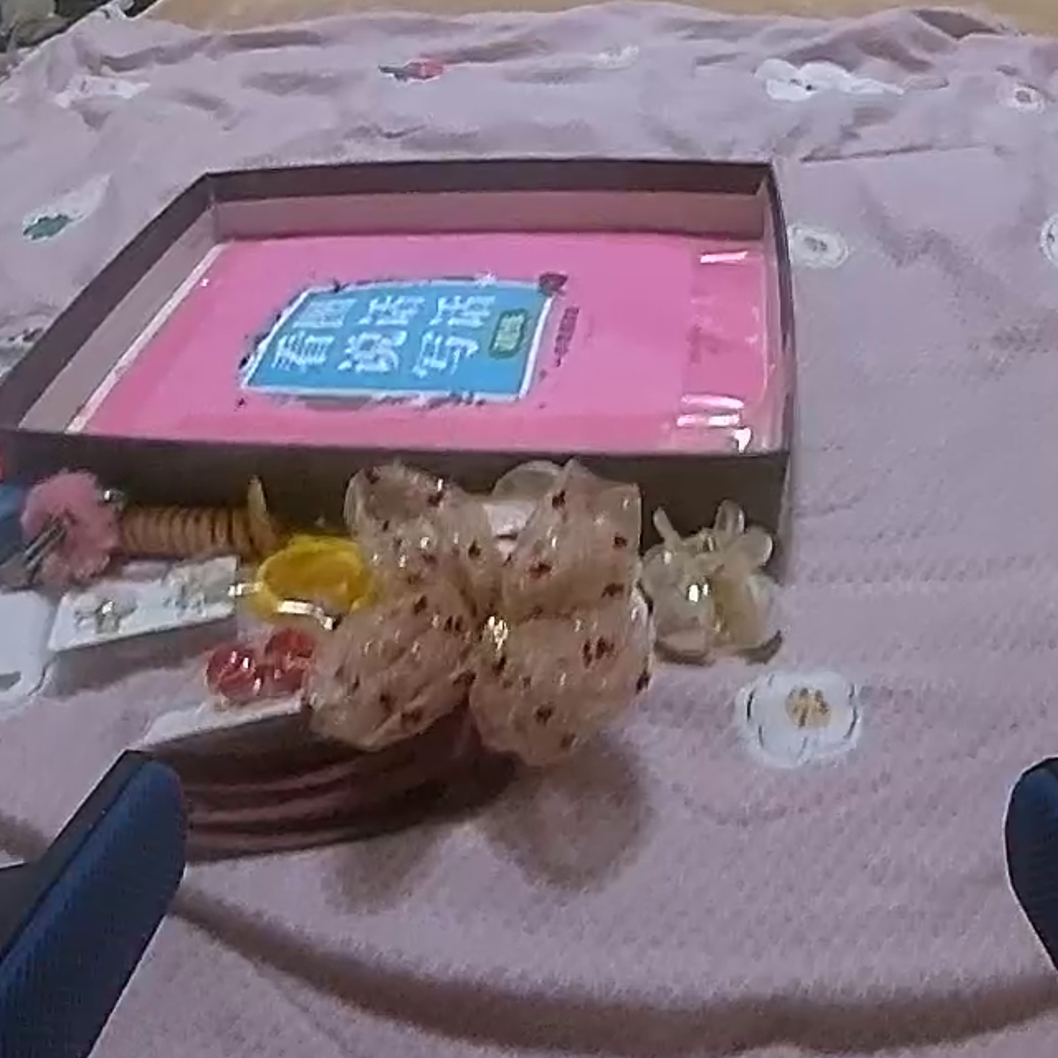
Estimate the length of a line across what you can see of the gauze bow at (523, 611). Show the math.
Actual span ≈ 7.0 cm
Endpoints: (375, 597), (650, 624)
Span in the image = √((650 − 375)² + (624 − 597)²) = 276 px
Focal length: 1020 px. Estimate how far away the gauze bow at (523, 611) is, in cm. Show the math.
Depth = focal length × actual span ÷ span in the image = 1020 × 7.0 ÷ 276 = 25.9 cm
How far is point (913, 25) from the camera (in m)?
0.658
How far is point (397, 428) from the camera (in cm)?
38.3
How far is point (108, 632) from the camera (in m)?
0.290
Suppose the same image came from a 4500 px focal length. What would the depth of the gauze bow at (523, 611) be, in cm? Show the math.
Depth = focal length × actual span ÷ span in the image = 4500 × 7.0 ÷ 276 = 114.1 cm
